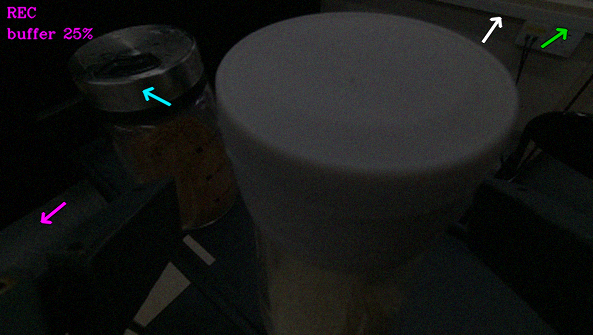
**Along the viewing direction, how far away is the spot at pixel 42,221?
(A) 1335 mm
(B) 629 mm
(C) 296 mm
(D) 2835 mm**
A

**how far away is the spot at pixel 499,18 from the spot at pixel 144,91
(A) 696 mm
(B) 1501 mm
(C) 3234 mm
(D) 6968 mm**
B

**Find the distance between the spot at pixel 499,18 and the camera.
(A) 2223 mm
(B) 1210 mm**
B

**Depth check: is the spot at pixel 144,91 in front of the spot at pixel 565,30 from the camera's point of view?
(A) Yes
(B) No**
A

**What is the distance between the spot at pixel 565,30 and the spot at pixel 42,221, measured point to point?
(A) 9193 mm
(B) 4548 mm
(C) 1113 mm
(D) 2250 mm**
D

